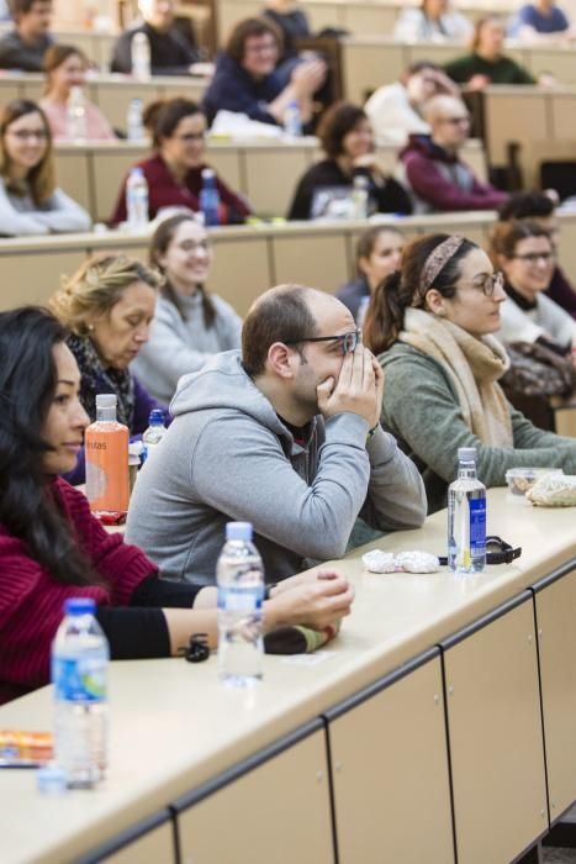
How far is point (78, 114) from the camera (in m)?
7.691
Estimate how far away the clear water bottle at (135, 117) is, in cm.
791.4
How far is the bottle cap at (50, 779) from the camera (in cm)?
166.0
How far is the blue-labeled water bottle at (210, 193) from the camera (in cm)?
666.0
